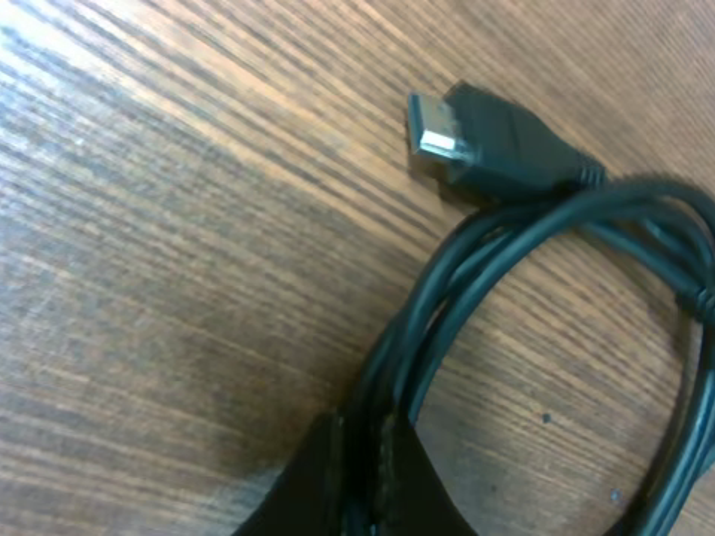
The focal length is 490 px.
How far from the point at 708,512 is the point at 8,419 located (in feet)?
0.673

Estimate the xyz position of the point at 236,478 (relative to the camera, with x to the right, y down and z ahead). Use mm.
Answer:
(-23, 41, 93)

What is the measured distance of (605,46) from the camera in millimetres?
123

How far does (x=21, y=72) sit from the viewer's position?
0.073 meters

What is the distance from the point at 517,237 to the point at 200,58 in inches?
2.83

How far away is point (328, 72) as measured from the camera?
9.3cm

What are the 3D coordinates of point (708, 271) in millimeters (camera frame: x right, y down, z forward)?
(100, 1, 136)

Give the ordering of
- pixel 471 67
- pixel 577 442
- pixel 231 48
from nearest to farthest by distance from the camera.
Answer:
1. pixel 231 48
2. pixel 471 67
3. pixel 577 442

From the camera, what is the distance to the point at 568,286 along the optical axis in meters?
0.125

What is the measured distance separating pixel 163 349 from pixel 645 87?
0.451ft

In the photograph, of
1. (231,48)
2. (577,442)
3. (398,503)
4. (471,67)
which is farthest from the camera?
(577,442)

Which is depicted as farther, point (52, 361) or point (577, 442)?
point (577, 442)

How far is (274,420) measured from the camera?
0.095 m

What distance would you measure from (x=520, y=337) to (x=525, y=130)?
0.050 m

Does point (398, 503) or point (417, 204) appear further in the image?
point (417, 204)

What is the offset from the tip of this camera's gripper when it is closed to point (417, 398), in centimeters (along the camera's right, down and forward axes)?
(1.3, -0.7, 0.7)

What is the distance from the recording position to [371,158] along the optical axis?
99 millimetres

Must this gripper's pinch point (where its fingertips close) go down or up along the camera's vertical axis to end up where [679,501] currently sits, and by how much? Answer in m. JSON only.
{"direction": "down", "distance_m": 0.036}

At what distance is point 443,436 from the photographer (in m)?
0.113

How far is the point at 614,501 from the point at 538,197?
0.326 feet

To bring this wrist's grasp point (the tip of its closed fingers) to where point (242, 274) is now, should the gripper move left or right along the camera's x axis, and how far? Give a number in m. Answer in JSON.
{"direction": "left", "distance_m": 0.021}

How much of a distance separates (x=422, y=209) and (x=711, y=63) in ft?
0.358

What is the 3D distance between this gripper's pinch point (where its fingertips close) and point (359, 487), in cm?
1.1

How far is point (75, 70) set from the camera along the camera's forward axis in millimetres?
76

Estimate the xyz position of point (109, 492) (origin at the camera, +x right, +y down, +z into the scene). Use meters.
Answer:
(-0.043, 0.039, 0.084)

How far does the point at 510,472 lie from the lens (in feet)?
0.402
